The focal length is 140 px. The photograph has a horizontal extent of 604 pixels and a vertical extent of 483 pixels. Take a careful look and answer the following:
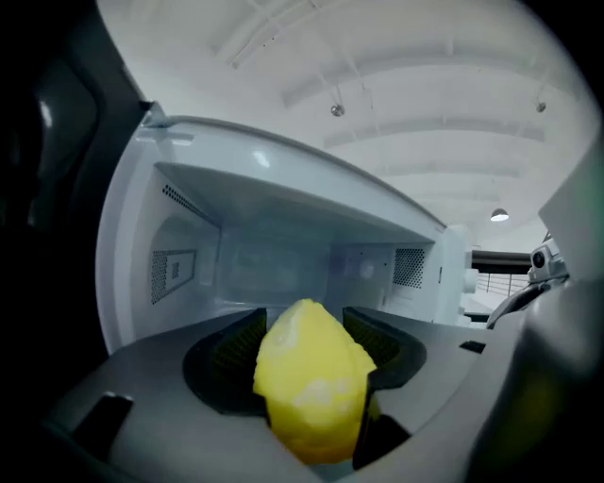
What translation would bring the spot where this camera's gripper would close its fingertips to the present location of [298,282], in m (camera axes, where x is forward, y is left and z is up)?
(0.247, 0.021, -0.054)

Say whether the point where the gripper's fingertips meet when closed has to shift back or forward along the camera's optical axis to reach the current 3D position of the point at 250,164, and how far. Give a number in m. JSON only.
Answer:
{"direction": "back", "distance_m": 0.040}

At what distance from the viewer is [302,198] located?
0.337ft

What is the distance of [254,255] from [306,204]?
0.813 feet

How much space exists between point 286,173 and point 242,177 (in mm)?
25

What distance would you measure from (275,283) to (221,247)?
15.1 cm

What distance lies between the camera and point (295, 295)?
0.353 m

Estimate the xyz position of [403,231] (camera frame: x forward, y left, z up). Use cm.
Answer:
(13.3, -10.5, 1.0)

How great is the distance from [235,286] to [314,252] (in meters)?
0.212

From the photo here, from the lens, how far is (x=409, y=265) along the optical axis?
18.0 centimetres

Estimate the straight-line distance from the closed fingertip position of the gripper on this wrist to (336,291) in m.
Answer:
0.240

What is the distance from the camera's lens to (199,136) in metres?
0.062

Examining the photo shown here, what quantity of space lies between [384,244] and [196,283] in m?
0.340

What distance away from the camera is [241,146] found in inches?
2.75

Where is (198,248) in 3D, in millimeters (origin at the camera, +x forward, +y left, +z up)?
(210, 178, -13)

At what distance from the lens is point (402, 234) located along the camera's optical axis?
14.7 centimetres

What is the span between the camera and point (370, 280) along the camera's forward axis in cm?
24.3

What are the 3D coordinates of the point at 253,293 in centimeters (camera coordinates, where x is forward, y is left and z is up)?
(31.7, 12.0, -12.7)

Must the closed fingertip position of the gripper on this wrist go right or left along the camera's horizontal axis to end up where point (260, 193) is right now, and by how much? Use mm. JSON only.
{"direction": "left", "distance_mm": 40}

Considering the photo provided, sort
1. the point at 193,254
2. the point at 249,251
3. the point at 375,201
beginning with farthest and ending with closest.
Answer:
1. the point at 249,251
2. the point at 193,254
3. the point at 375,201

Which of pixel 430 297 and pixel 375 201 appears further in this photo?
pixel 430 297

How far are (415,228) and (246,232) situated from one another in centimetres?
30.6

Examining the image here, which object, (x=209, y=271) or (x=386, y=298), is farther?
(x=209, y=271)

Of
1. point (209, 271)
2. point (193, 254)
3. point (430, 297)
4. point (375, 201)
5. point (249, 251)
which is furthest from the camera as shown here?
point (249, 251)

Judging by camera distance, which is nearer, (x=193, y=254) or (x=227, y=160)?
(x=227, y=160)

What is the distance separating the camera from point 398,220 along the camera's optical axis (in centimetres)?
11.8

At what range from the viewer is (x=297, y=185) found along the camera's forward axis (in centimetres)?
8.0
